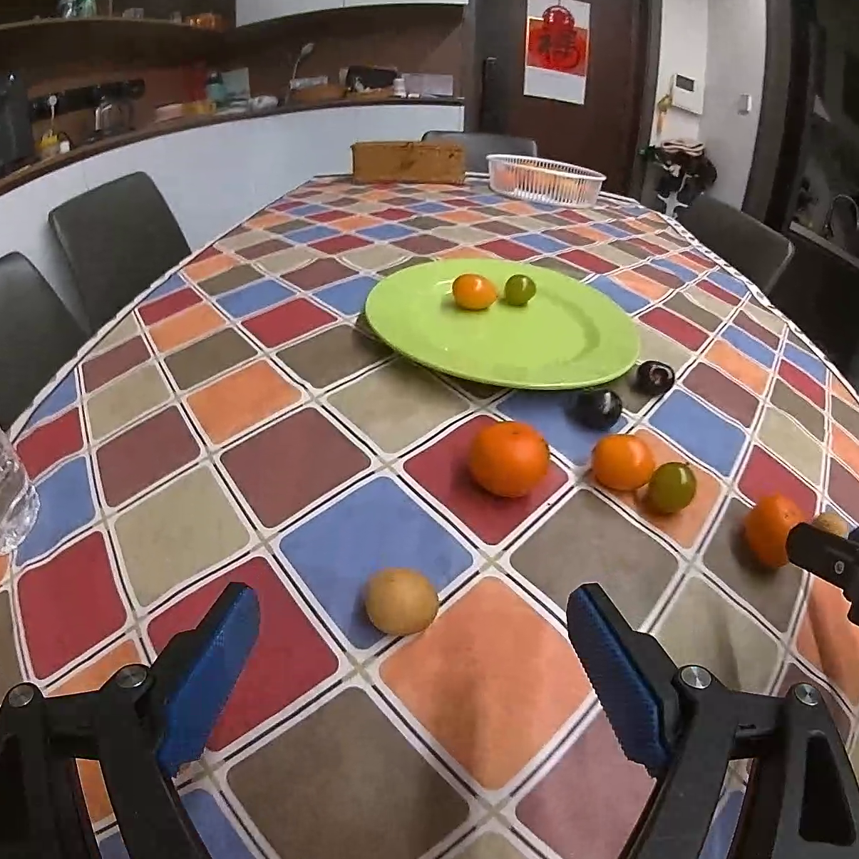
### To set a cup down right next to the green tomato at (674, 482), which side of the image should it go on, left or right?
Right

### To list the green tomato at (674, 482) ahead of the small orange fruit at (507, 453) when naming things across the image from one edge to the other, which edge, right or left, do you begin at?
Right

